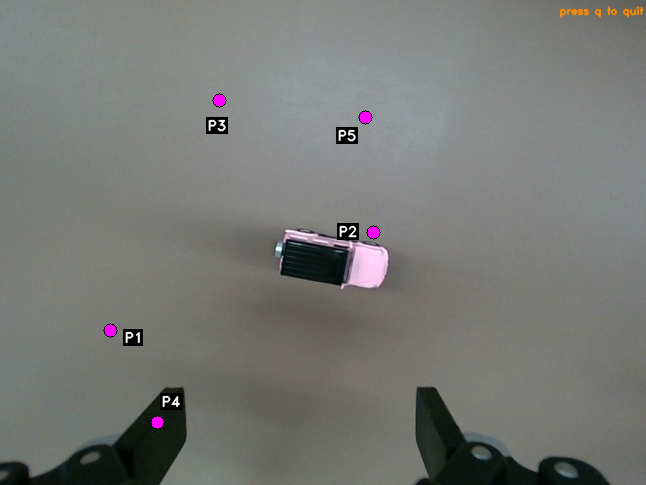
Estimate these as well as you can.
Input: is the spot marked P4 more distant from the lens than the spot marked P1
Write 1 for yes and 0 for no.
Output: 0
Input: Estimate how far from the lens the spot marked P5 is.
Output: 441 mm
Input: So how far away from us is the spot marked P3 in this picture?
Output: 441 mm
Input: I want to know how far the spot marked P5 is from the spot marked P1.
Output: 419 mm
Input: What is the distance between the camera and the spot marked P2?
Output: 470 mm
